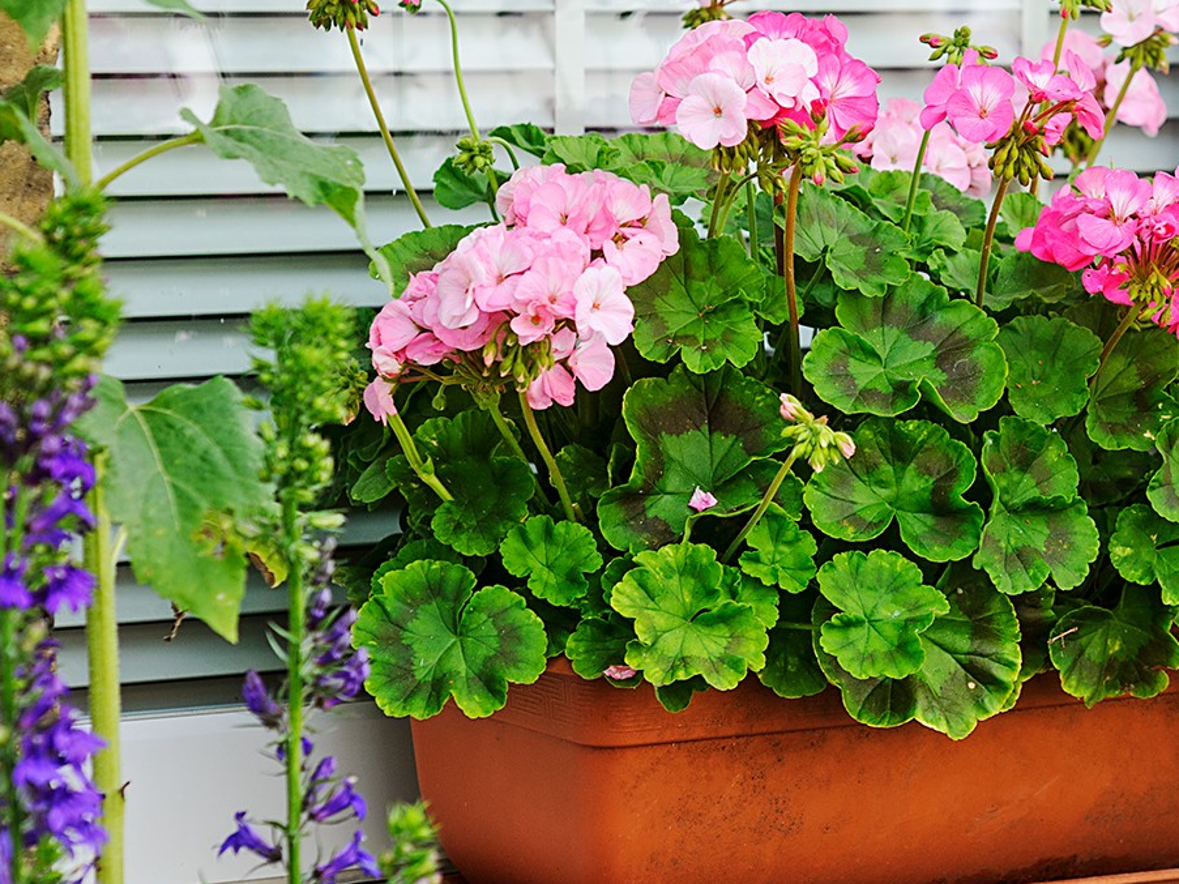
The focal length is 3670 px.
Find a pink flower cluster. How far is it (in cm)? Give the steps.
Position in the image: (530, 289)
Edges: (367, 391), (669, 206)
Size in pixels = √((669 − 367)² + (391 − 206)²) = 354 px
Physical size ≈ 14.6 cm
Distance from the camera = focal length × physical size / size in pixels = 3670 × 14.6 / 354 = 151.4 cm
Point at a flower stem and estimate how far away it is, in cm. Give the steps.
Position in the image: (383, 124)
Edges: (347, 30), (426, 225)
Size in pixels = √((426 − 347)² + (225 − 30)²) = 210 px
Physical size ≈ 9.6 cm
Distance from the camera = focal length × physical size / size in pixels = 3670 × 9.6 / 210 = 167.8 cm
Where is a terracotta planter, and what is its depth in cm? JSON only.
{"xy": [821, 794], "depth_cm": 162.0}
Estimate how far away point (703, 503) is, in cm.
156.7
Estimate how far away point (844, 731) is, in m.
1.617
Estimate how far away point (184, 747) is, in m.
1.739
